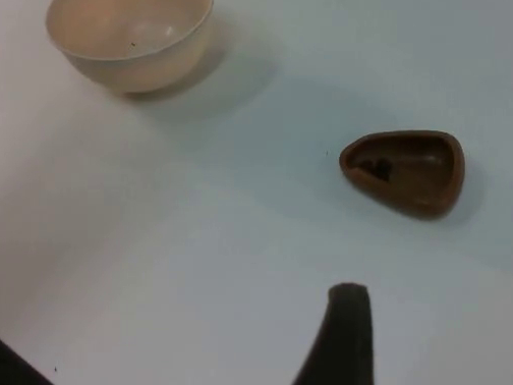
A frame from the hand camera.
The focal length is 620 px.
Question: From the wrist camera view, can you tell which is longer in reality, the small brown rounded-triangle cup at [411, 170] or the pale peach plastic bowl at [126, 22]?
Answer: pale peach plastic bowl

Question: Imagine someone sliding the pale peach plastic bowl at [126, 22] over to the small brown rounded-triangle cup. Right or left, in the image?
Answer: right

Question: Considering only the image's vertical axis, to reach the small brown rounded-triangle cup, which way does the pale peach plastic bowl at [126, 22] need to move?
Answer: down

